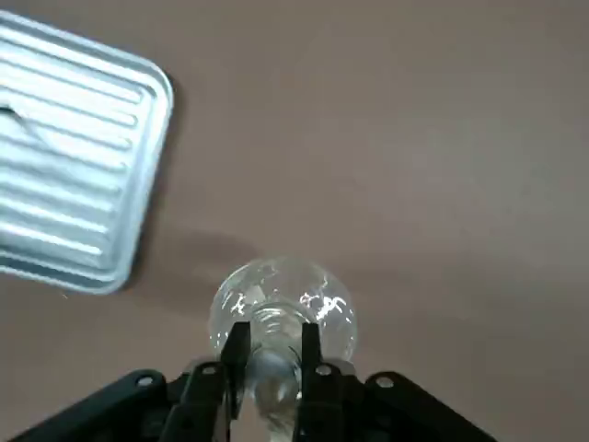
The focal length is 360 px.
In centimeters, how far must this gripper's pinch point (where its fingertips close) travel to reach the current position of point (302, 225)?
17.4

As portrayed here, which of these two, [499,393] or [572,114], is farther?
[499,393]

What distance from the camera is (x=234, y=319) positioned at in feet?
0.60

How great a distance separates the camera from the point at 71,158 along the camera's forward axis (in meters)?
0.30

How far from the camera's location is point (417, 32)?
1.004 feet

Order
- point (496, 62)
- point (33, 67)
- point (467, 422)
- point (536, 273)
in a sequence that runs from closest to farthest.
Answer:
point (467, 422)
point (33, 67)
point (496, 62)
point (536, 273)

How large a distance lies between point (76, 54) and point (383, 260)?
12.25 inches

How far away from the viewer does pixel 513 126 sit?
0.32 m

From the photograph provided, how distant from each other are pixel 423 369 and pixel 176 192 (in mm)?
289

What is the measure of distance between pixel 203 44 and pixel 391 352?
12.79 inches

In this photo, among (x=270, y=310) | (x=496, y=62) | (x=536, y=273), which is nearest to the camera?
(x=270, y=310)

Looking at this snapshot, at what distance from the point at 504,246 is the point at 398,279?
0.354ft

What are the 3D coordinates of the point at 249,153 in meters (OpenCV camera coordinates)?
(-0.040, -0.063, 0.309)

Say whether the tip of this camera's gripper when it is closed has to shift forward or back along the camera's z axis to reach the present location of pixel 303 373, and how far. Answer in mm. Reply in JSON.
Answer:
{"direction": "back", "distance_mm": 43}

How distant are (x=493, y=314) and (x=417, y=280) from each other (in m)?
0.09

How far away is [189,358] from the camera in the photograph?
33.0 centimetres

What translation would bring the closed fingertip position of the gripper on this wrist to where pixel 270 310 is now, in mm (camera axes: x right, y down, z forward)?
(-4, -10, 14)

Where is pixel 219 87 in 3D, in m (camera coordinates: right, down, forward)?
(-0.064, -0.116, 0.299)

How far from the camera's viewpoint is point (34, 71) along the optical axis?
0.932 feet

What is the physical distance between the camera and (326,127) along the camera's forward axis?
0.31 metres

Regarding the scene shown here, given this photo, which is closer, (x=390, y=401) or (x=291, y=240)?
(x=390, y=401)

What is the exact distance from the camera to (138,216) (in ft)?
0.98

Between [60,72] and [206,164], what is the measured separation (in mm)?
136

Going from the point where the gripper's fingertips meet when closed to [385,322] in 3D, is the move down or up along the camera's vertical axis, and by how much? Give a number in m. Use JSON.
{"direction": "down", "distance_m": 0.042}

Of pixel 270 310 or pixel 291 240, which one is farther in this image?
pixel 291 240

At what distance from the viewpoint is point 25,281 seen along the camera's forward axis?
309mm

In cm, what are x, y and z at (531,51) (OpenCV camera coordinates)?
(21.0, -15.6, 31.6)
